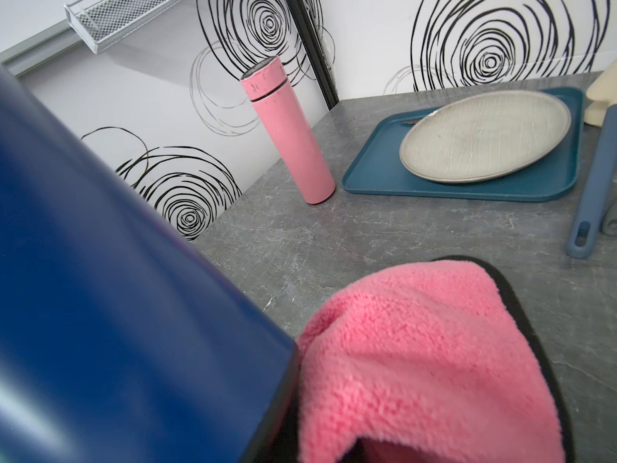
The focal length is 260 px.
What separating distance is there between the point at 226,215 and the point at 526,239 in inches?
21.76

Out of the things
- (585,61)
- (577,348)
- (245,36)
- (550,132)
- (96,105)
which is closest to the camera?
(577,348)

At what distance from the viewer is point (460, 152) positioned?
1.236ft

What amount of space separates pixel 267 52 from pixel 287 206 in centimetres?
42.6

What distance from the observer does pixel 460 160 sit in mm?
366

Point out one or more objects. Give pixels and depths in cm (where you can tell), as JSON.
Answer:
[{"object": "blue thermos", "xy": [71, 281], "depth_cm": 6.1}, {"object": "pink cloth", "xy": [413, 361]}]

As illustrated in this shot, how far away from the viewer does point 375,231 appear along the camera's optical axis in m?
0.370

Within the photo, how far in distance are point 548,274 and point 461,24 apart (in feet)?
1.600

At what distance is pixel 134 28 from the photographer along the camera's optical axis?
46.4 cm

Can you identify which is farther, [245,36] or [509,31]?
[245,36]

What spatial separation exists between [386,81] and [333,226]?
47.2 centimetres

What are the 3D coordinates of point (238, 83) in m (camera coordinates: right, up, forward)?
(-0.177, 0.347, 0.656)

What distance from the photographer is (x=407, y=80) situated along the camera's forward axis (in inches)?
24.90

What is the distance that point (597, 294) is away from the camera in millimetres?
210

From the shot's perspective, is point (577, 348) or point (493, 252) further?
point (493, 252)

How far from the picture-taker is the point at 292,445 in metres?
0.068

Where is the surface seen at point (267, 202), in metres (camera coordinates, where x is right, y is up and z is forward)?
(-0.090, 0.060, 0.571)

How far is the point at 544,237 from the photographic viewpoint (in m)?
0.258
